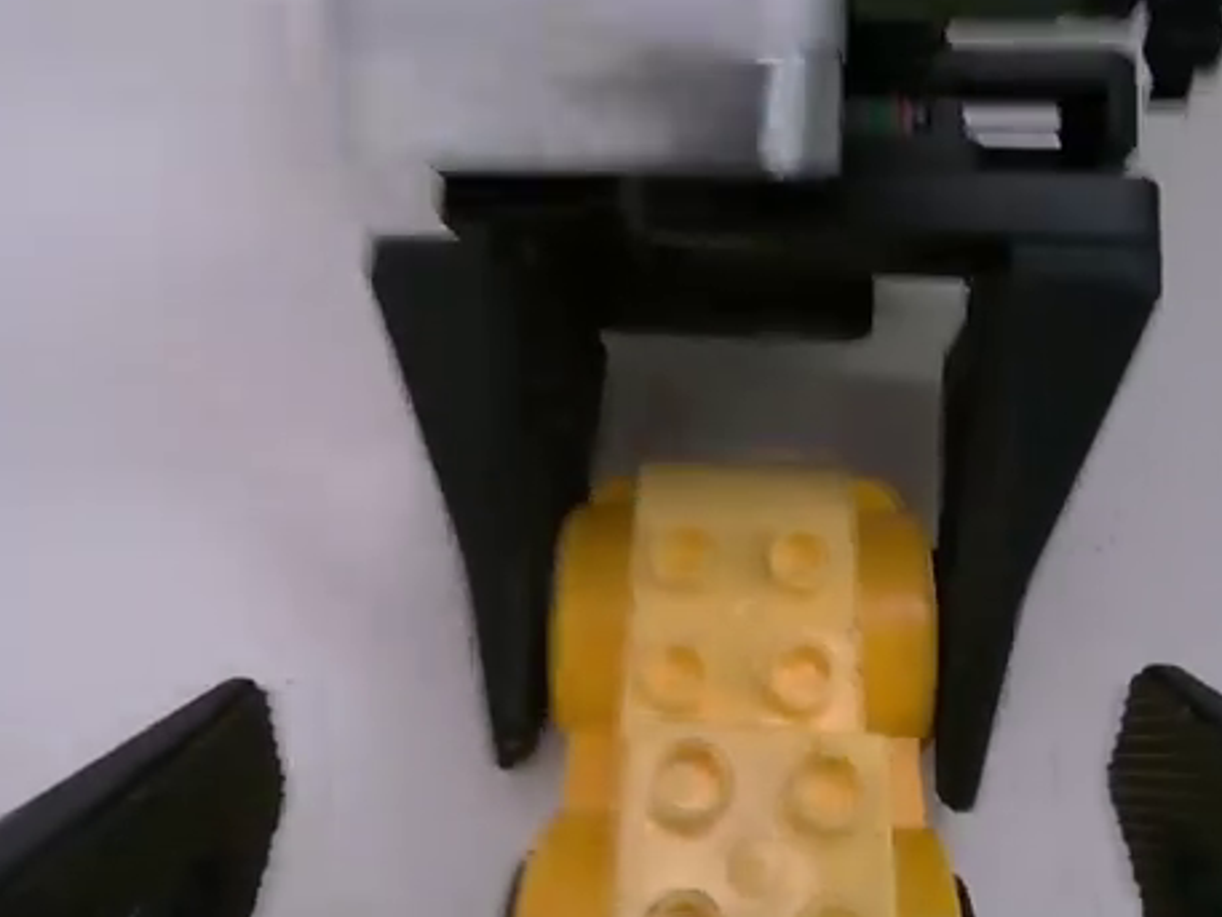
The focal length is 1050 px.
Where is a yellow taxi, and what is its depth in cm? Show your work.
Pixel: (752, 597)
Edge pixels: (557, 724), (931, 724)
Apparent size = 931 - 557 = 374 px
Physical size ≈ 5.1 cm
Depth = focal length · physical size / apparent size = 1050 · 5.1 / 374 = 14.3 cm
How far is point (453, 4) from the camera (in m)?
0.083
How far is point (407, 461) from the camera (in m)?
0.196
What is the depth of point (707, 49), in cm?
8.2
